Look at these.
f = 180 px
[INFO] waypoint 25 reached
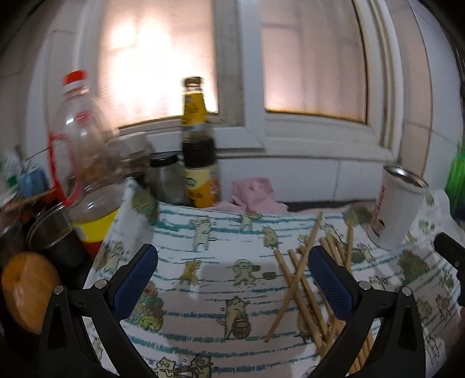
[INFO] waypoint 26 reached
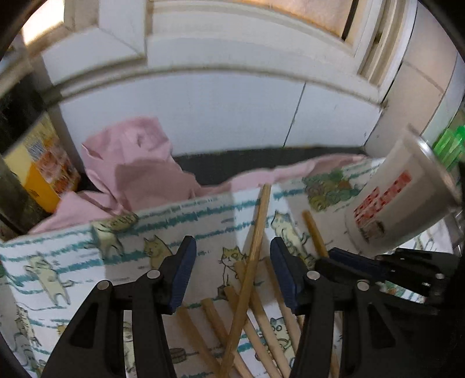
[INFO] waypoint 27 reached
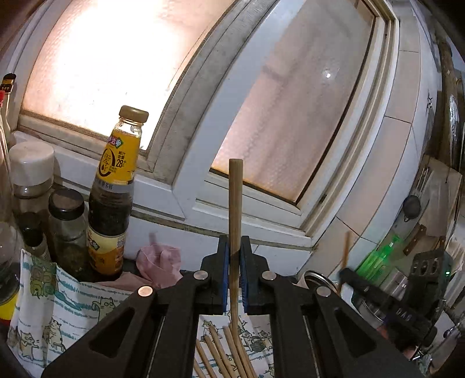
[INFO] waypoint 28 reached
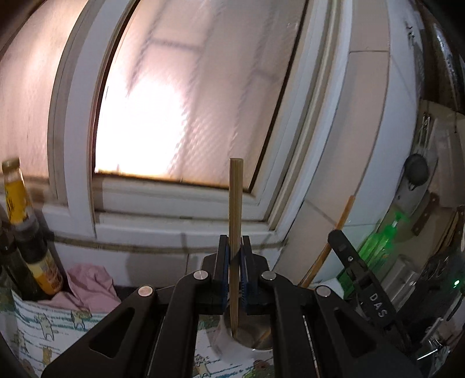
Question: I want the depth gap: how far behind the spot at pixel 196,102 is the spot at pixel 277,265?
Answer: by 0.114 metres

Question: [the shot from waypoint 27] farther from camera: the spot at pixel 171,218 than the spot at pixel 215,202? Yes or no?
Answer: no

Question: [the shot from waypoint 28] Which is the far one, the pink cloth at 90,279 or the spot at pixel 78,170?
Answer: The pink cloth at 90,279 is deeper.

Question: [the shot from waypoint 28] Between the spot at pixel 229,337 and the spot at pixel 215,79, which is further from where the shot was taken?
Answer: The spot at pixel 215,79 is deeper.

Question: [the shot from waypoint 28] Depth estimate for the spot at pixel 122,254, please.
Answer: That's 0.235 metres.

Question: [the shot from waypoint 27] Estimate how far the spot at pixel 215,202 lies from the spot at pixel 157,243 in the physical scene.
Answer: Looks like 0.141 metres.

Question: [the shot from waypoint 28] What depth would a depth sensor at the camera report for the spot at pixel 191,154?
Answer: The depth is 0.311 metres.

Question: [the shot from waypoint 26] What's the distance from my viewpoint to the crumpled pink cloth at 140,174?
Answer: Maybe 0.130 metres.

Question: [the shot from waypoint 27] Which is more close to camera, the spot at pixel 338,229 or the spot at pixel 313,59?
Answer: Looks like the spot at pixel 313,59.

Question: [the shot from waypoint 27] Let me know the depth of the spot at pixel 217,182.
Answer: The spot at pixel 217,182 sits about 0.346 metres away.

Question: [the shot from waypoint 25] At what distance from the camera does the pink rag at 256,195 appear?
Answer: The depth is 0.305 metres.

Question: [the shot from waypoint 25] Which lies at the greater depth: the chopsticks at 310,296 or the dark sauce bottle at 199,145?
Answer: Probably the dark sauce bottle.

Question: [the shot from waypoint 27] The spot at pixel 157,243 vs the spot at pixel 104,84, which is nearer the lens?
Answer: The spot at pixel 104,84 is nearer the lens.

